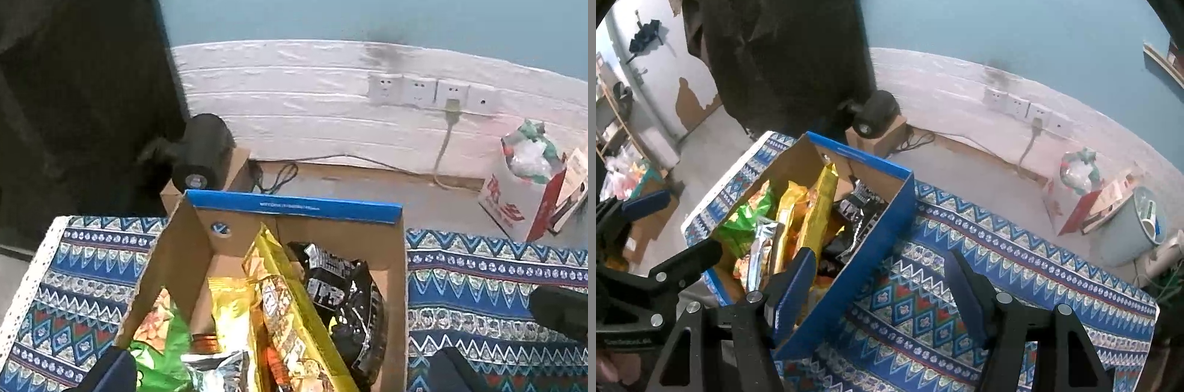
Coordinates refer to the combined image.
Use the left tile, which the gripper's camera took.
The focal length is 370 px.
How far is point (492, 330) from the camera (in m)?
0.354
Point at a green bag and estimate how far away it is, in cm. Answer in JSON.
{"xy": [161, 369], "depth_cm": 26.5}
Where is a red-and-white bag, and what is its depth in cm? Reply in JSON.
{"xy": [518, 200], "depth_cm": 73.2}
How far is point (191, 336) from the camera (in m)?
0.310
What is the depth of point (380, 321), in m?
0.322
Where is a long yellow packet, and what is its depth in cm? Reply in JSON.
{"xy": [308, 357], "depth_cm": 25.3}
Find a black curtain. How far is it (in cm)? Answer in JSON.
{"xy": [13, 19], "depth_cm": 37.0}
